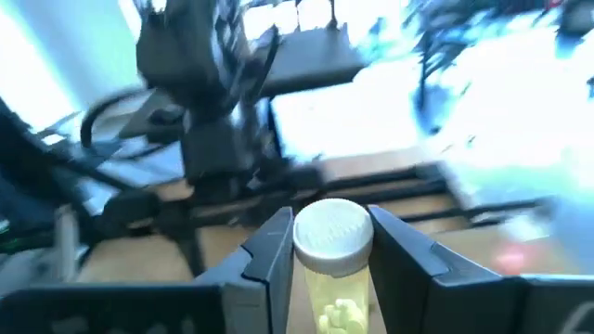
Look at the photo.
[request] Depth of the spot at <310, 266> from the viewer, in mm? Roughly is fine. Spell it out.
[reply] Ninety millimetres.
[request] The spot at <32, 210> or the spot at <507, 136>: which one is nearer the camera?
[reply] The spot at <32, 210>.
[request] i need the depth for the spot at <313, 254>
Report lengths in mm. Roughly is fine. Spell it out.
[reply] Eighty-seven millimetres.
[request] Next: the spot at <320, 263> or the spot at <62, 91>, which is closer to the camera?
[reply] The spot at <320, 263>.
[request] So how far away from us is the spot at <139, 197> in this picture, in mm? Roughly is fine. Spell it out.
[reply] Two hundred sixty-two millimetres.
